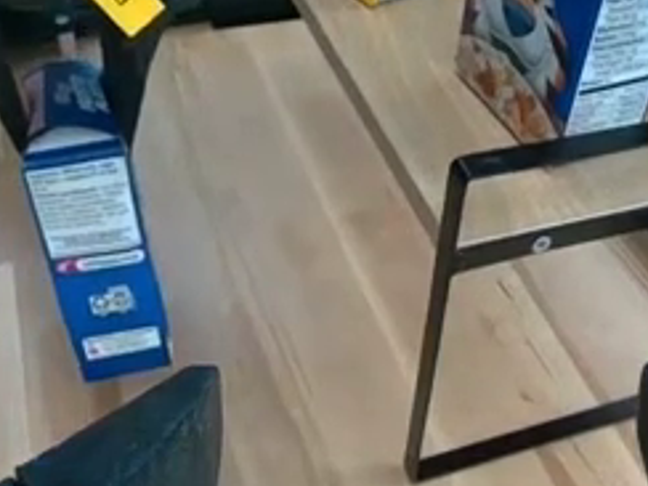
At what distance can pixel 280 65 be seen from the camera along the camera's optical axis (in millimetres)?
632

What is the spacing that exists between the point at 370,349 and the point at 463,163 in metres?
0.194

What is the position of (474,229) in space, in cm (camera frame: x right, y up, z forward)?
(5.2, 0.5, 29.7)

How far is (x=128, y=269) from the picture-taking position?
0.368 meters

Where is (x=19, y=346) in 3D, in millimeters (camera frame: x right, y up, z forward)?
(-153, -52, 440)

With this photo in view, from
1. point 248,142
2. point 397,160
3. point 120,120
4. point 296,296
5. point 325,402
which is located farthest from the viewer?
point 248,142

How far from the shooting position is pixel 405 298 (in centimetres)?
47.2

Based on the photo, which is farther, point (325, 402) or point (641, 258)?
point (641, 258)

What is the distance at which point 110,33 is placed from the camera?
346mm

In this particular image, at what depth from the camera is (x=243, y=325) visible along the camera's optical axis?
454mm

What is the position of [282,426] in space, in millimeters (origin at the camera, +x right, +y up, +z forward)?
(-19, -87, 412)

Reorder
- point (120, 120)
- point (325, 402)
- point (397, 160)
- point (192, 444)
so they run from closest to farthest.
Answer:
point (192, 444), point (397, 160), point (120, 120), point (325, 402)

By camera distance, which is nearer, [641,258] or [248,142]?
[641,258]

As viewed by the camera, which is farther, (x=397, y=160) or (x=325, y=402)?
(x=325, y=402)

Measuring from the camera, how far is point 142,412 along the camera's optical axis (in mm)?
91

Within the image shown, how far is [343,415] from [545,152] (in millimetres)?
190

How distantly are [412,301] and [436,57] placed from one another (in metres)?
0.148

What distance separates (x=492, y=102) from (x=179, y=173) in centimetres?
25.4

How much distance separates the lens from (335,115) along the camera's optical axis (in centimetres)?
59.2

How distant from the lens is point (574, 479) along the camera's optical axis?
1.294 ft

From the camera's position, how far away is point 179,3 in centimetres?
64.9

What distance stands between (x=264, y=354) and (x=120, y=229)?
0.119 metres

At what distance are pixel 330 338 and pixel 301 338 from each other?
0.015m
